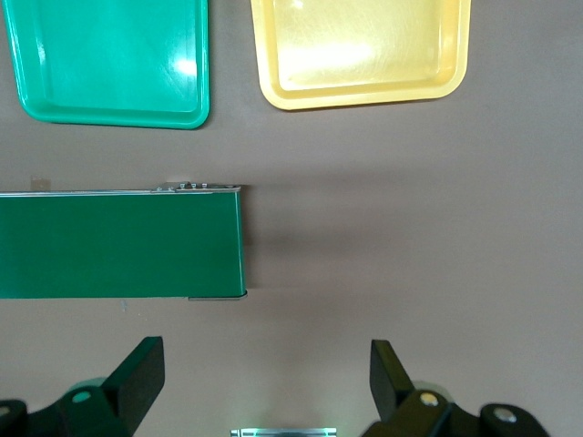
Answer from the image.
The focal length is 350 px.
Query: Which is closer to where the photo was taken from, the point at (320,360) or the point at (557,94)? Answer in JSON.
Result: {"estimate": "point at (557,94)"}
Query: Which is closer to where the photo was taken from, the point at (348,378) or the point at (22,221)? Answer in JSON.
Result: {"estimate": "point at (22,221)"}
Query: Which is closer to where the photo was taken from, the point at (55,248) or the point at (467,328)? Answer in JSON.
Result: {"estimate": "point at (55,248)"}
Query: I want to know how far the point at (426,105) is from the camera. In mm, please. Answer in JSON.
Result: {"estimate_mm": 480}
